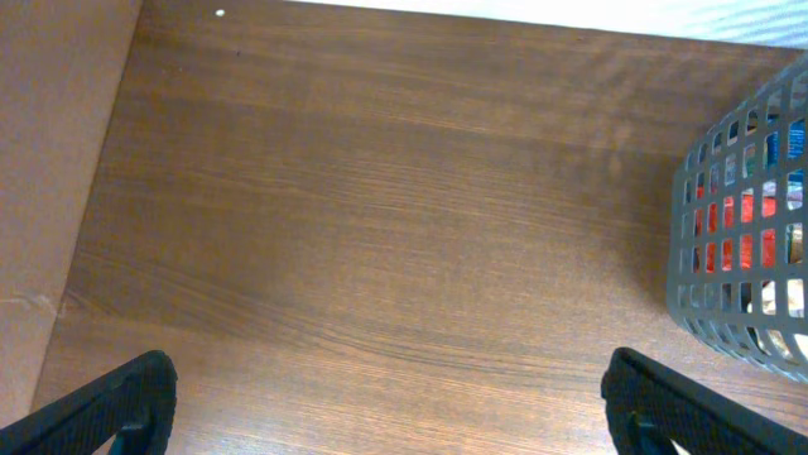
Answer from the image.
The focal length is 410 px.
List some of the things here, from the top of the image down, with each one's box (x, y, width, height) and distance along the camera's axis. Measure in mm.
1. brown cardboard box: [0, 0, 140, 427], 443 mm
2. gray plastic basket: [667, 56, 141, 327], 313 mm
3. red package: [696, 195, 80, 75], 298 mm

